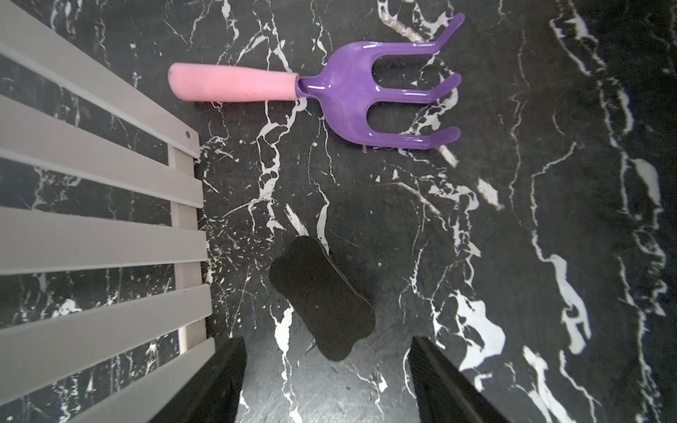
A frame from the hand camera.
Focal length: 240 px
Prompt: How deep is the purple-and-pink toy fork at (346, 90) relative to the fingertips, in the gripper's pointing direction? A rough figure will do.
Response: ~13 centimetres

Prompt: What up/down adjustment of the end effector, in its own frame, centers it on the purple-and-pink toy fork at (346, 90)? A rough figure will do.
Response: up: 9 centimetres

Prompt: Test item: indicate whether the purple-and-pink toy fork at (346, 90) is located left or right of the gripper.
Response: right

